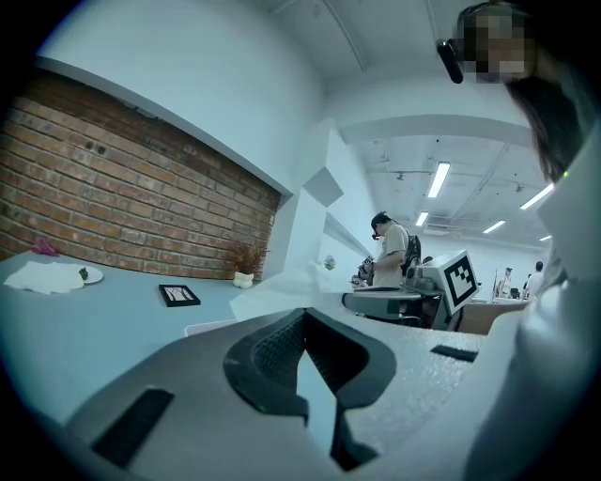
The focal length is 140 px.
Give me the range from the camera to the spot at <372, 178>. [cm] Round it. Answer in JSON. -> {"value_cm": 304}
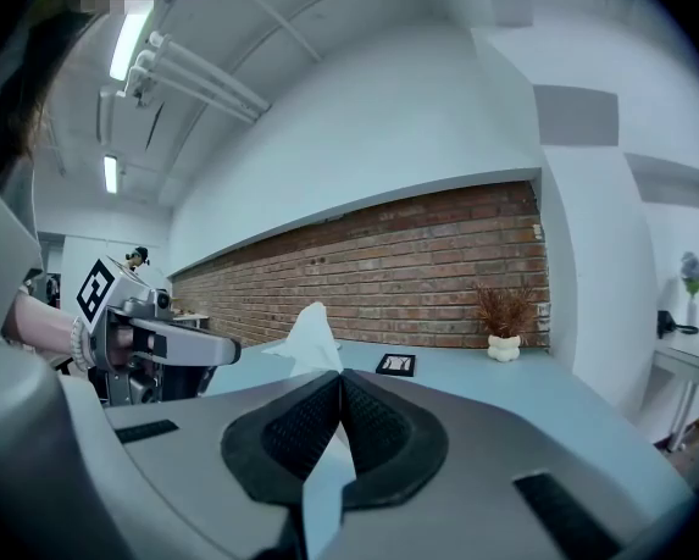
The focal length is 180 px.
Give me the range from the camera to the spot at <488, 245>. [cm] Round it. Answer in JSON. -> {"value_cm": 65}
